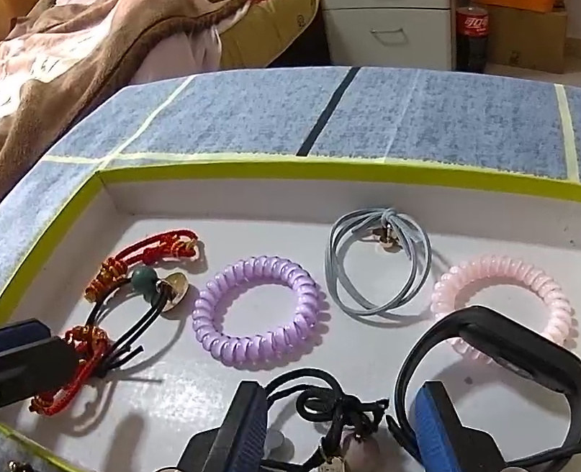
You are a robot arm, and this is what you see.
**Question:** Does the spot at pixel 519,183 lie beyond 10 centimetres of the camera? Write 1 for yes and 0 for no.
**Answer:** 1

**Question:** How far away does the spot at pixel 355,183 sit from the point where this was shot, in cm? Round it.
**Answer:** 20 centimetres

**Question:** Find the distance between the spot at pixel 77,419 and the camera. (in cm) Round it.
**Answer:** 16 centimetres

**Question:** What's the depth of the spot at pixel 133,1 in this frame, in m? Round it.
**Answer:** 0.79 metres

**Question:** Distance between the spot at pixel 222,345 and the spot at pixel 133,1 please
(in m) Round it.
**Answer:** 0.87 metres

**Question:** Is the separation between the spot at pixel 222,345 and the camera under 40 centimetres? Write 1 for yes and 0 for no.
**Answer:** 1

